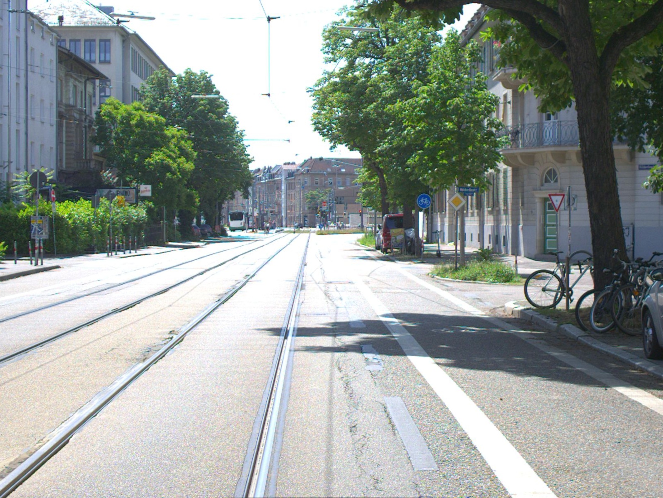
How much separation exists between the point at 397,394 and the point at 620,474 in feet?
11.5

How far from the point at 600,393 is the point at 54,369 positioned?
5.22 m

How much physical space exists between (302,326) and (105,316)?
11.4 feet

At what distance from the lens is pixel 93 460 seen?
8.75 metres

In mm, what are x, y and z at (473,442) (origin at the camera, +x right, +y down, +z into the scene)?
(960, 1293, 9582)

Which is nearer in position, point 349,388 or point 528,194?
point 349,388

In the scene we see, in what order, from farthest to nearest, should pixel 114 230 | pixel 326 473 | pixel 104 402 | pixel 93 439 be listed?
pixel 114 230, pixel 104 402, pixel 93 439, pixel 326 473

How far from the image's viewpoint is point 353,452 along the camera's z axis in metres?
9.09

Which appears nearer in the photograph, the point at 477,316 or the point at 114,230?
the point at 477,316

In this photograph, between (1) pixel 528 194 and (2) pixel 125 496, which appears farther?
(1) pixel 528 194

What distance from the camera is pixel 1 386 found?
12316 millimetres

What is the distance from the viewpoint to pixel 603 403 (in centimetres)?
1190

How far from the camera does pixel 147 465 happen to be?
8.64 meters

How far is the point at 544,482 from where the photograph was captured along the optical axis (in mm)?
8135

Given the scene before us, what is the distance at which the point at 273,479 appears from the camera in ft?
26.6

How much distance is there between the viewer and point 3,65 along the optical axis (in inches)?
2966

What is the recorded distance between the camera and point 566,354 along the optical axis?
1634 cm

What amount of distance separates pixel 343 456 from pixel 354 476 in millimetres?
772

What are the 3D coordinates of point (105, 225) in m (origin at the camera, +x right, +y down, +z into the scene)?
(-11.36, -1.14, 71.24)

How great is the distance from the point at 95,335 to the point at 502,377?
6.20m

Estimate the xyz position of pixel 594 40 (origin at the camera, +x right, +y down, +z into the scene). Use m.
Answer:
(3.92, -3.08, 21.18)

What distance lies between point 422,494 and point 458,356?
26.1ft

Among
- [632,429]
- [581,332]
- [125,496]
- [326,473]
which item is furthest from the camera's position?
[581,332]
